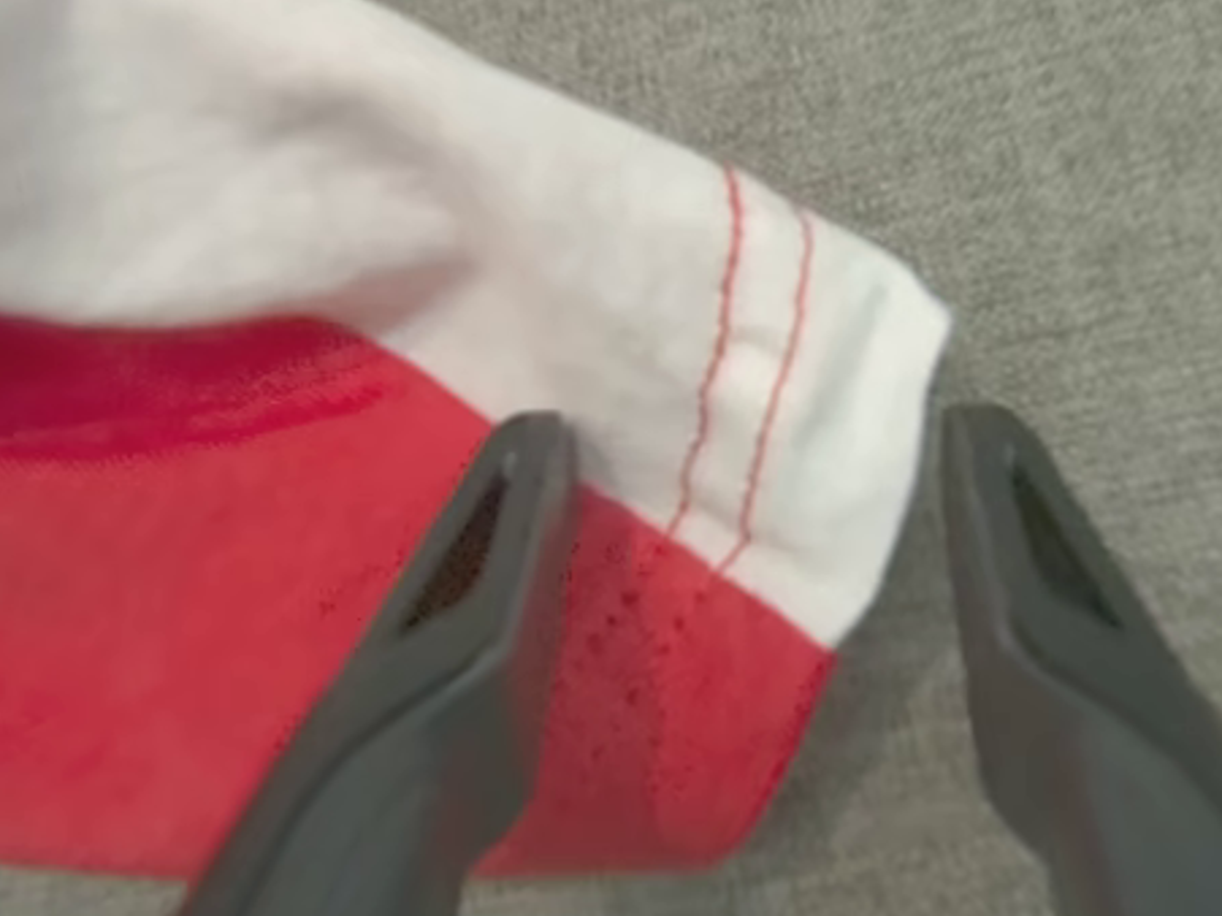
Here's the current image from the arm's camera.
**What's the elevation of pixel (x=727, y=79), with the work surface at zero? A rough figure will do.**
It's 0 cm up.

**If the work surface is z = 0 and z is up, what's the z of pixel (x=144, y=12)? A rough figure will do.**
Its height is 5 cm.

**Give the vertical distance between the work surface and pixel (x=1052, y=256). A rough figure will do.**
Its height is 0 cm.

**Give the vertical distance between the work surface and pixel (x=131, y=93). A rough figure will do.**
It's 4 cm up.

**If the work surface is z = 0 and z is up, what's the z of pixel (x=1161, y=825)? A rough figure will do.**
It's 4 cm up.

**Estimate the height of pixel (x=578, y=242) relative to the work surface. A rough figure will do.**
Its height is 3 cm.

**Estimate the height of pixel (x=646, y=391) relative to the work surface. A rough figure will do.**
Its height is 2 cm.

